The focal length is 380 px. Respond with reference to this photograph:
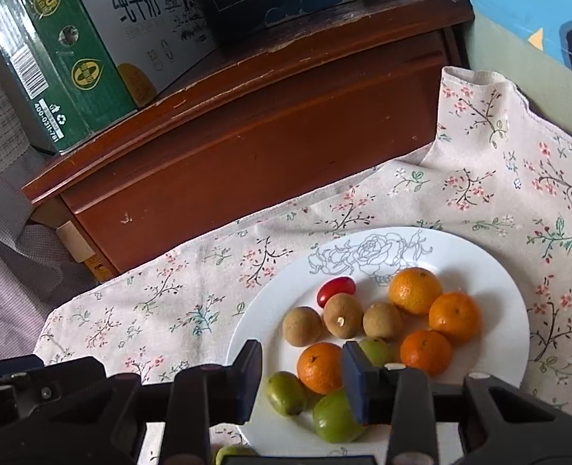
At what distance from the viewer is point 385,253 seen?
296 mm

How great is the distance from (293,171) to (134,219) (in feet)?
0.597

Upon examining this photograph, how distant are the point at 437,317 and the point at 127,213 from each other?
0.332 metres

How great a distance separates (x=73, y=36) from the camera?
0.915ft

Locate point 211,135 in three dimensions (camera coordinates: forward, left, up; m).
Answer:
(0.357, 0.070, 0.092)

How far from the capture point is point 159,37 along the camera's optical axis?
38.6 cm

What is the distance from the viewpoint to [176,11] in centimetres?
44.2

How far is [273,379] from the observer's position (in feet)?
0.737

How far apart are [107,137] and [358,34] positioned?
9.57 inches

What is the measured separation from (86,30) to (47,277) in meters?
0.441

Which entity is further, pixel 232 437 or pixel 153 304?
pixel 153 304

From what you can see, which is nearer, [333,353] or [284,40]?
[333,353]

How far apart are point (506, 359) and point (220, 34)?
1.869ft

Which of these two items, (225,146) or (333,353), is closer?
(333,353)

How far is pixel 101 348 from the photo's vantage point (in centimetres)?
36.4

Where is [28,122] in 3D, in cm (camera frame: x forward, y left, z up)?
(67.7, 54.8, 24.3)

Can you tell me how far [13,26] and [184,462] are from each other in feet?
1.316

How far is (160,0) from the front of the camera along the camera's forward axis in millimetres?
401

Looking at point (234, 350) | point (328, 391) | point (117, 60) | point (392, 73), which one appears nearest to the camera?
point (328, 391)

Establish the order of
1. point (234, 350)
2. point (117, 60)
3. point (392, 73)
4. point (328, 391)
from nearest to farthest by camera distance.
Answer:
1. point (328, 391)
2. point (234, 350)
3. point (117, 60)
4. point (392, 73)

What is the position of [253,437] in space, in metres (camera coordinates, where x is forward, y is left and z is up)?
(0.210, 0.020, -0.122)

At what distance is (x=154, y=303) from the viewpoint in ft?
1.245

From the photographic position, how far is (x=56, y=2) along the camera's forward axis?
25.8 cm
